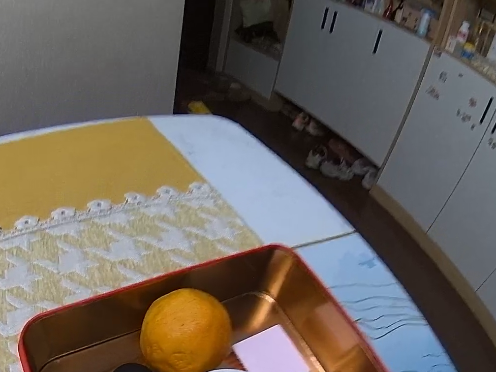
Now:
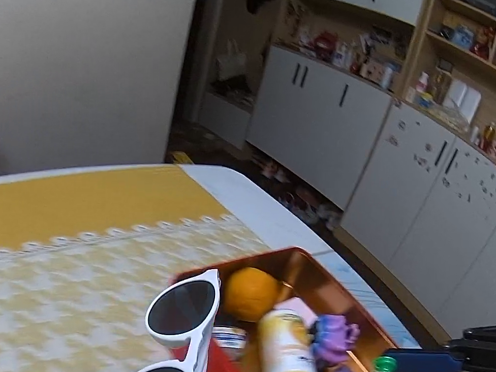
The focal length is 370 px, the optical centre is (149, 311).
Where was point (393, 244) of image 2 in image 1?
[435, 208]
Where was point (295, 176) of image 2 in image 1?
[328, 129]
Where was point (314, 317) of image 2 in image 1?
[300, 362]
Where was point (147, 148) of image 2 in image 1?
[152, 100]
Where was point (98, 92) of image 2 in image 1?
[88, 41]
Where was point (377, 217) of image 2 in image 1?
[417, 176]
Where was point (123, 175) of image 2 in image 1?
[65, 138]
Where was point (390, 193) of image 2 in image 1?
[431, 151]
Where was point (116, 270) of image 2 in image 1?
[8, 284]
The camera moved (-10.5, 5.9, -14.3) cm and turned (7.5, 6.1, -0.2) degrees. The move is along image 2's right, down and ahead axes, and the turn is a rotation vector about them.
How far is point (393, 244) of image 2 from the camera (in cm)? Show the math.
Same point in image 1: (435, 208)
Lens distortion: too large to triangulate
Depth ≈ 171.5 cm
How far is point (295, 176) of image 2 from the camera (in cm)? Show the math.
Same point in image 1: (328, 129)
Lens distortion: too large to triangulate
Depth ≈ 234.6 cm
